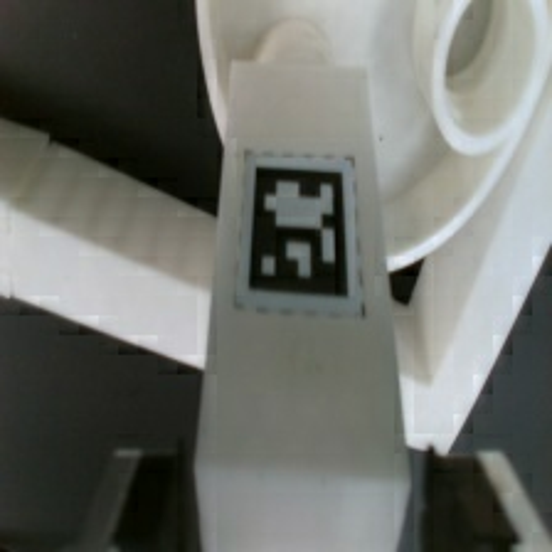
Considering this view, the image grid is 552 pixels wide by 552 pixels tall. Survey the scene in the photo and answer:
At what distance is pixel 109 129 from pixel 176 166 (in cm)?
2.5

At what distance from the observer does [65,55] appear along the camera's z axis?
0.138 meters

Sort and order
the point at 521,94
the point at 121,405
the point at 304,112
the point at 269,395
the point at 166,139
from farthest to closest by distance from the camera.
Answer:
1. the point at 121,405
2. the point at 166,139
3. the point at 521,94
4. the point at 304,112
5. the point at 269,395

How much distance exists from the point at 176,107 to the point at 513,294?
0.128 m

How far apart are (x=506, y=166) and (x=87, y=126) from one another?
0.149 meters

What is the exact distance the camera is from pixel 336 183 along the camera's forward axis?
9.1cm

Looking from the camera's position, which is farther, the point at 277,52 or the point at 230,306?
the point at 277,52

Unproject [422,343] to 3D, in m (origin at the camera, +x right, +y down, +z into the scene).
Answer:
(0.058, 0.017, 0.159)

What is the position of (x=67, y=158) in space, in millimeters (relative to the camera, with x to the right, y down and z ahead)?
(-78, -23, 143)

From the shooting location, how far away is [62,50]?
0.137 metres

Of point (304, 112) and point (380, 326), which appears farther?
point (304, 112)

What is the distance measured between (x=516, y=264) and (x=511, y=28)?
0.045 m

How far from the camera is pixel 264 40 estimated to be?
128mm

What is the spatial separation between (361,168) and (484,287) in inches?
2.81

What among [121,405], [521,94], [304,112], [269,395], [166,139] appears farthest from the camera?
[121,405]

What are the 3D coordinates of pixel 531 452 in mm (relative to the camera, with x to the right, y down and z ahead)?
(136, 55, 211)

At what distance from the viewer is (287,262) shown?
8.1 cm

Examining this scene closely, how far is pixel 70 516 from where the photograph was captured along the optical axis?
21.5cm

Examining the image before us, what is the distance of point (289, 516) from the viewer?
0.216 feet

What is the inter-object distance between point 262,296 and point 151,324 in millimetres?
74

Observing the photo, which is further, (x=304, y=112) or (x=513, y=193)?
(x=513, y=193)

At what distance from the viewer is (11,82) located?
0.458 feet

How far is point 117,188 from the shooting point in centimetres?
14.4
